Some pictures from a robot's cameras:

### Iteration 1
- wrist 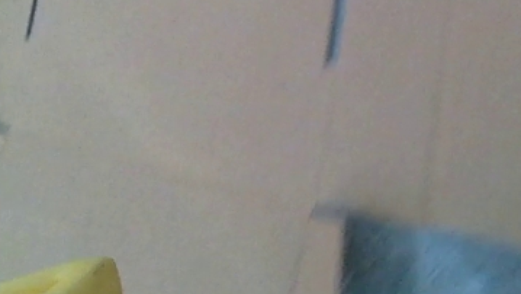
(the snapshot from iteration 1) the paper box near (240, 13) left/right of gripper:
left

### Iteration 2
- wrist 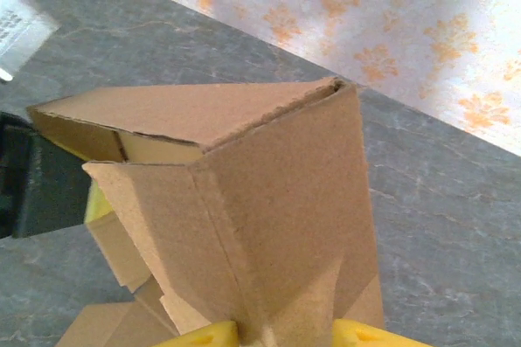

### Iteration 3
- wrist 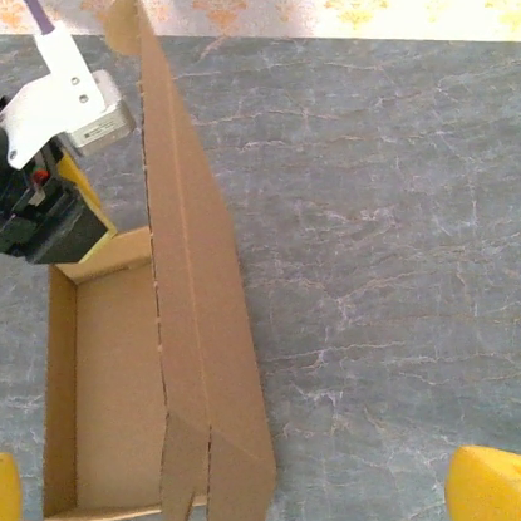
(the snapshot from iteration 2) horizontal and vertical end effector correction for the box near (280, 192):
left 0.001 m, up 0.043 m
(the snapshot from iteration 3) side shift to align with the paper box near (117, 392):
left 0.085 m
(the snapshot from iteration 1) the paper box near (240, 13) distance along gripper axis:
0.150 m
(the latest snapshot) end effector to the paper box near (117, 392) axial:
0.231 m
